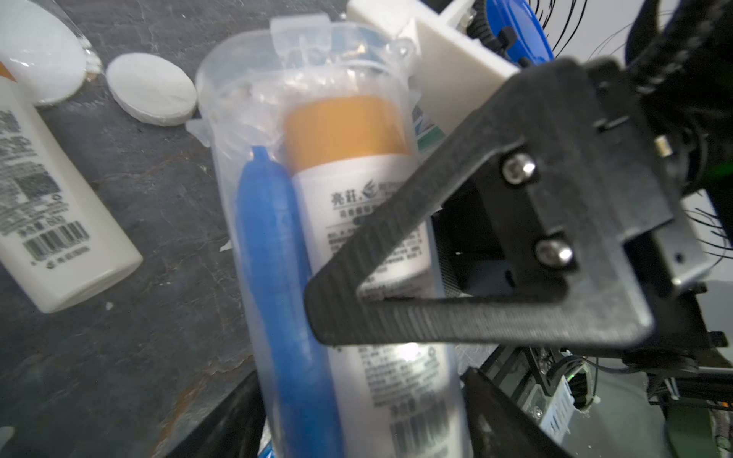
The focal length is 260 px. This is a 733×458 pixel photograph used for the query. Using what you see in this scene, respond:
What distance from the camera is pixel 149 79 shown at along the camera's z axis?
6.58 inches

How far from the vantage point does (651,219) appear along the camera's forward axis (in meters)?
0.06

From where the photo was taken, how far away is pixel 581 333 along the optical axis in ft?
0.20

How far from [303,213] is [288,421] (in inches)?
2.22

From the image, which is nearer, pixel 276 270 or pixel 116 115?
pixel 276 270

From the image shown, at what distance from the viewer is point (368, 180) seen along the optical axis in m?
0.07

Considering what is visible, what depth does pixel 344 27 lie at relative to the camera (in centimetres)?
7.6

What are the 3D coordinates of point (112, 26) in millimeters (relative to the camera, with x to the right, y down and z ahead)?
(-167, -127, 169)

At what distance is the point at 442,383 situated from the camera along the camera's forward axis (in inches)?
3.02

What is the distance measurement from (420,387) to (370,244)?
4.2cm

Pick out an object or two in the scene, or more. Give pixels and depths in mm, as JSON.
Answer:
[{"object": "blue toothbrush", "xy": [273, 246], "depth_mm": 75}, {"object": "tan-capped bottle", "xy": [368, 207], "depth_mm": 75}]

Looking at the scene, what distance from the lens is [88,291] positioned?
12.0 cm

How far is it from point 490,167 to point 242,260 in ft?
0.25

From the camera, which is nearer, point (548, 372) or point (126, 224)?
point (126, 224)

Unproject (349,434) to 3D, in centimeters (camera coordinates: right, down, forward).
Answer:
(-0.4, 5.4, 7.3)

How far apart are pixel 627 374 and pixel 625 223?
0.64 m

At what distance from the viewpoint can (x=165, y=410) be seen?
5.33 inches
